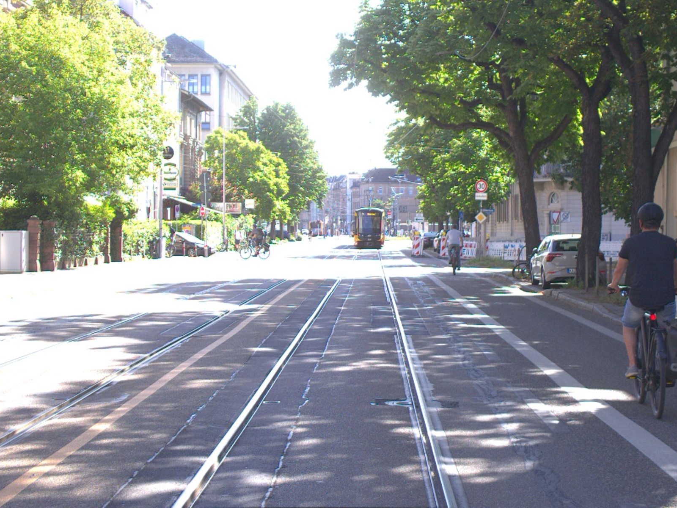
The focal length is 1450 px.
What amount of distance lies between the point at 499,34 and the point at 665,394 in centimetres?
2498

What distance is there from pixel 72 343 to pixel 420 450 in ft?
32.6

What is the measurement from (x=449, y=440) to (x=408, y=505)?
266 centimetres

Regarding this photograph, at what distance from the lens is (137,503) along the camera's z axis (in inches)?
320

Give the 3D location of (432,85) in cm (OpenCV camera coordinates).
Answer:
(309, -550, 4782)

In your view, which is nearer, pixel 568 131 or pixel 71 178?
pixel 71 178

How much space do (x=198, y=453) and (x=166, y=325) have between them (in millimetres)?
13077

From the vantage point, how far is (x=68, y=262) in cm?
4838

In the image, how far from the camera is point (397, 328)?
2271 cm

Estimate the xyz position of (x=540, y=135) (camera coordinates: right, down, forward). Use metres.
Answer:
(6.67, -3.90, 48.02)

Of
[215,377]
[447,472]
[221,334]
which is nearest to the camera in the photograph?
[447,472]

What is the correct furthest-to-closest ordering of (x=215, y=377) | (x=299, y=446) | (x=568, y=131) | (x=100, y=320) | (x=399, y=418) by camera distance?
(x=568, y=131), (x=100, y=320), (x=215, y=377), (x=399, y=418), (x=299, y=446)

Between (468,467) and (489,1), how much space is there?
2539 cm

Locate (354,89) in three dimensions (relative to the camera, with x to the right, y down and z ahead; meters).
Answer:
(0.55, -5.62, 49.94)

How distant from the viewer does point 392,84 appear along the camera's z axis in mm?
49569

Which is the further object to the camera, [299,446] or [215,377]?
[215,377]

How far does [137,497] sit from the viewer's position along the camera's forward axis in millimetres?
8463

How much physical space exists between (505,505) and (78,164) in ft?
137

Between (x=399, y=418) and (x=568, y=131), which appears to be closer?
(x=399, y=418)

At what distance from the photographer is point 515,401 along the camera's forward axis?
13.4 metres

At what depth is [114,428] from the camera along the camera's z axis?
11150mm

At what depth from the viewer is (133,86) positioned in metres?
49.7

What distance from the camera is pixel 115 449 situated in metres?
10.1
